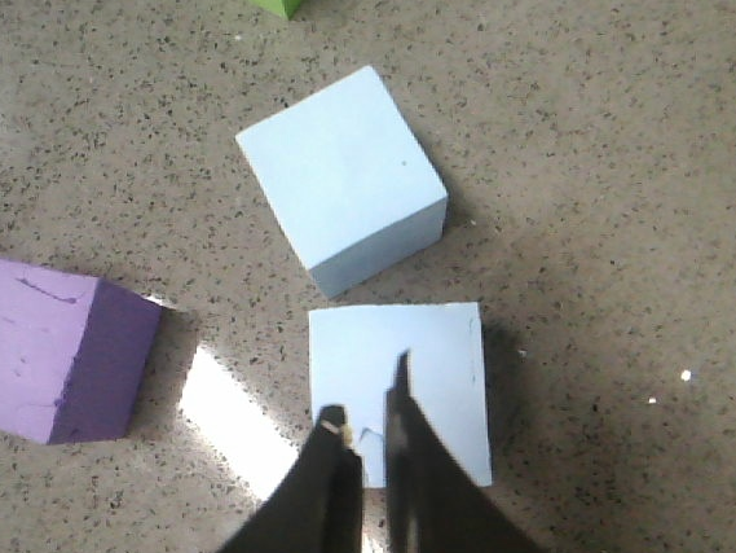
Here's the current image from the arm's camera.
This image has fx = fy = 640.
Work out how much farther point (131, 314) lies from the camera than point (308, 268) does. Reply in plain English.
Depth difference is 1.3 inches.
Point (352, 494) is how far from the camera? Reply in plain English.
It's roughly 4.0 inches from the lens.
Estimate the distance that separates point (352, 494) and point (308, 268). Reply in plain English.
About 5.1 inches, straight-line.
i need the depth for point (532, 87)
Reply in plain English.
Its depth is about 11.7 inches.
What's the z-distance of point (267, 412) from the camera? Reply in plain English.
I'd estimate 10.8 inches.
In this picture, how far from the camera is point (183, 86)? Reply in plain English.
About 12.0 inches.
